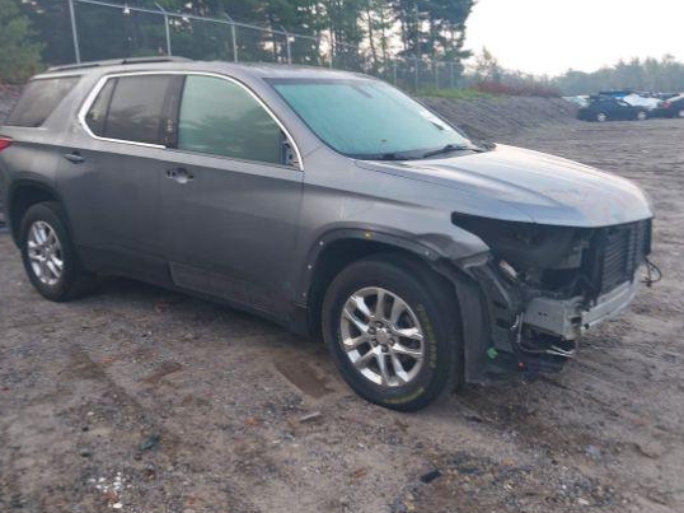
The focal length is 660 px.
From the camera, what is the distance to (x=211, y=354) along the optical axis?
4.51 meters

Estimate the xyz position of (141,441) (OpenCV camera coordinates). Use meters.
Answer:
(-1.04, 0.95, 3.42)

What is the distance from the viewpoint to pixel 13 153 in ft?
18.6

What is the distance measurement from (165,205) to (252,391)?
147cm

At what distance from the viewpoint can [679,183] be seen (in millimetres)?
12486

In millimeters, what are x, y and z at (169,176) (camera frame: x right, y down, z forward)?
(-1186, -551, 4508)

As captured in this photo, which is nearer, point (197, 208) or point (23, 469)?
point (23, 469)

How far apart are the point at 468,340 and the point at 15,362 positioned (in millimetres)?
3004

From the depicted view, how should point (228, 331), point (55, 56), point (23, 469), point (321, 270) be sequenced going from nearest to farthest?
point (23, 469), point (321, 270), point (228, 331), point (55, 56)

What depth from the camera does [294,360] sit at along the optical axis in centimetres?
439

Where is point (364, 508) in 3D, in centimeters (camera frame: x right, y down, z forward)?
(10, 110, 291)

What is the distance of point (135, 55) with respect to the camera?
1871 centimetres

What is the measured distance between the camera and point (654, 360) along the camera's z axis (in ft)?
14.6

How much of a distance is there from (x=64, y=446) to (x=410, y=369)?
1.86 meters

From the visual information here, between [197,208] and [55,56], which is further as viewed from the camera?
[55,56]

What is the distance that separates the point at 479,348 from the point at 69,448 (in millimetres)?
2148

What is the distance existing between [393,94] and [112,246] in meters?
2.46

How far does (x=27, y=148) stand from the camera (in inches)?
218

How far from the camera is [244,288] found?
423 cm

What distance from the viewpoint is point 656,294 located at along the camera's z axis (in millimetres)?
5909

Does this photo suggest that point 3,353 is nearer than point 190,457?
No

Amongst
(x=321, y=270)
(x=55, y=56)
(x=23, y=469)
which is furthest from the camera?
(x=55, y=56)

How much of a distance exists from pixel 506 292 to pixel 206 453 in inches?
68.2
